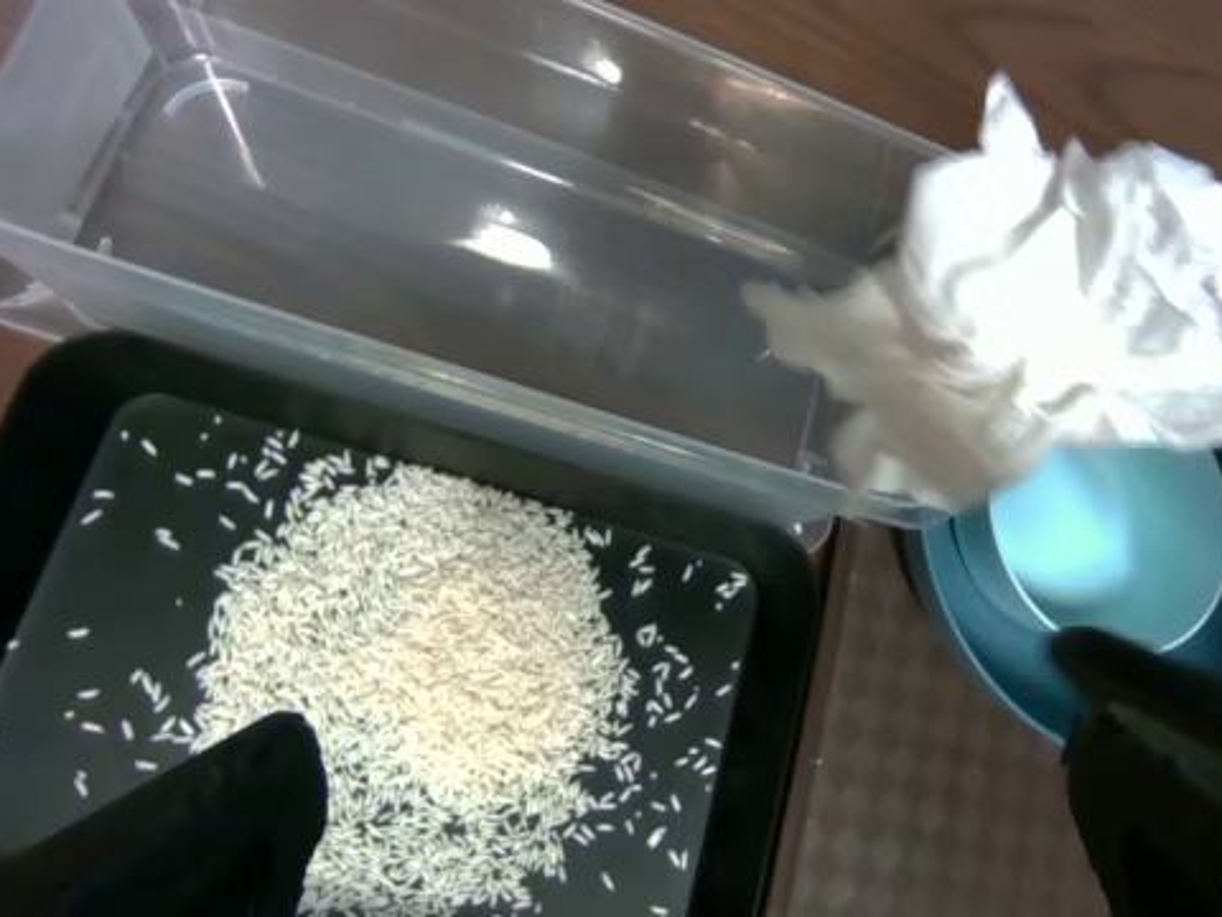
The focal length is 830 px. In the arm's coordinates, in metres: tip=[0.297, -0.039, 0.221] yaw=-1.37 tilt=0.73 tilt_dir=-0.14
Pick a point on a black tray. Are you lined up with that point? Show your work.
Black tray: pixel (36, 574)
Spot straight below the gripper: (510, 679)
Offset right in the picture ~ -0.157 m
Offset up in the picture ~ 0.033 m
Picture right, in the arm's axes = (cos(yaw), sin(yaw)) = (cos(-1.37), sin(-1.37)) = (0.199, -0.980)
Picture up, in the arm's axes = (-sin(yaw), cos(yaw)) = (0.980, 0.199)
Move = offset right * picture right + offset up * picture up = -0.157 * (0.199, -0.980) + 0.033 * (0.980, 0.199) = (0.001, 0.160) m
New position = tip + move = (0.297, -0.039) + (0.001, 0.160) = (0.298, 0.121) m
Length of the move = sqrt(0.001**2 + 0.160**2) = 0.160 m
Lined up (within 0.02 m)? 0.160 >= 0.02, so no
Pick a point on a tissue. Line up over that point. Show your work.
Tissue: pixel (1088, 309)
Spot straight below the gripper: (510, 679)
Offset right in the picture ~ 0.097 m
Offset up in the picture ~ 0.081 m
Picture right, in the arm's axes = (cos(yaw), sin(yaw)) = (cos(-1.37), sin(-1.37)) = (0.199, -0.980)
Picture up, in the arm's axes = (-sin(yaw), cos(yaw)) = (0.980, 0.199)
Move = offset right * picture right + offset up * picture up = 0.097 * (0.199, -0.980) + 0.081 * (0.980, 0.199) = (0.099, -0.079) m
New position = tip + move = (0.297, -0.039) + (0.099, -0.079) = (0.396, -0.118) m
Length of the move = sqrt(0.099**2 + (-0.079)**2) = 0.127 m
Lined up before moving (within 0.02 m)? 0.127 >= 0.02, so no
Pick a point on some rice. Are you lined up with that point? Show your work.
Rice: pixel (411, 625)
Spot straight below the gripper: (510, 679)
Offset right in the picture ~ -0.036 m
Offset up in the picture ~ 0.019 m
Picture right, in the arm's axes = (cos(yaw), sin(yaw)) = (cos(-1.37), sin(-1.37)) = (0.199, -0.980)
Picture up, in the arm's axes = (-sin(yaw), cos(yaw)) = (0.980, 0.199)
Move = offset right * picture right + offset up * picture up = -0.036 * (0.199, -0.980) + 0.019 * (0.980, 0.199) = (0.011, 0.039) m
New position = tip + move = (0.297, -0.039) + (0.011, 0.039) = (0.308, 0.000) m
Length of the move = sqrt(0.011**2 + 0.039**2) = 0.041 m
Lined up (within 0.02 m)? 0.041 >= 0.02, so no
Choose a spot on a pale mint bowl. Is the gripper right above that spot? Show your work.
Pale mint bowl: pixel (1095, 546)
Spot straight below the gripper: (510, 679)
Offset right in the picture ~ 0.264 m
Offset up in the picture ~ 0.060 m
Picture right, in the arm's axes = (cos(yaw), sin(yaw)) = (cos(-1.37), sin(-1.37)) = (0.199, -0.980)
Picture up, in the arm's axes = (-sin(yaw), cos(yaw)) = (0.980, 0.199)
Move = offset right * picture right + offset up * picture up = 0.264 * (0.199, -0.980) + 0.060 * (0.980, 0.199) = (0.111, -0.247) m
New position = tip + move = (0.297, -0.039) + (0.111, -0.247) = (0.408, -0.286) m
Length of the move = sqrt(0.111**2 + (-0.247)**2) = 0.271 m
Lined up (within 0.02 m)? 0.271 >= 0.02, so no
